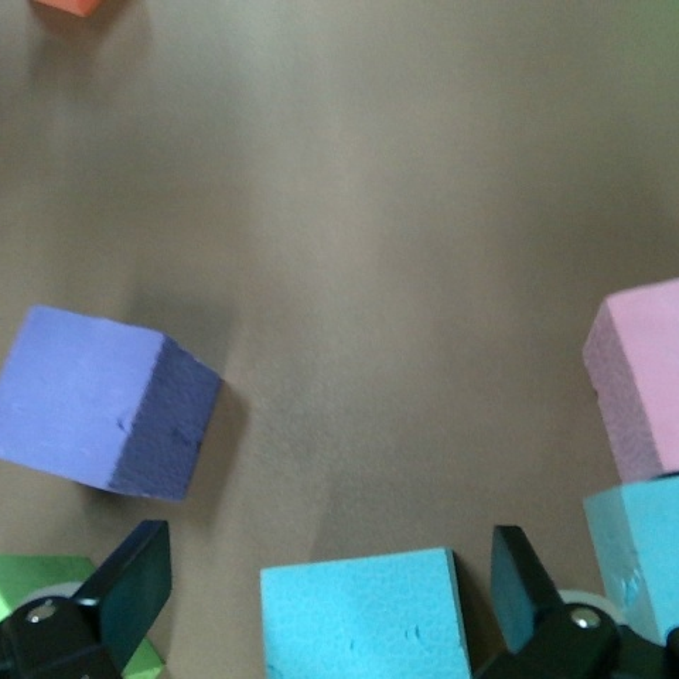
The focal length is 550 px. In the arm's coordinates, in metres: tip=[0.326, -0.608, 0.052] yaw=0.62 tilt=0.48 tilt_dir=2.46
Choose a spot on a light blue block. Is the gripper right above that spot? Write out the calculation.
Light blue block: pixel (362, 618)
Going straight down, the gripper lands at: (332, 553)
Error right in the image ≈ 0.009 m
Error up in the image ≈ -0.018 m
Image right, in the arm's axes = (cos(yaw), sin(yaw)) = (cos(0.62), sin(0.62)) = (0.814, 0.581)
Image up, in the arm's axes = (-sin(yaw), cos(yaw)) = (-0.581, 0.814)
Move = error right * image right + error up * image up = 0.009 * (0.814, 0.581) + (-0.018) * (-0.581, 0.814) = (0.018, -0.009) m
Target = tip + move = (0.326, -0.608) + (0.018, -0.009) = (0.344, -0.617) m
Distance to move = sqrt(0.018^2 + (-0.009)^2) = 0.02012 m
Lined up (within 0.02 m)? 0.02012 >= 0.02, so no
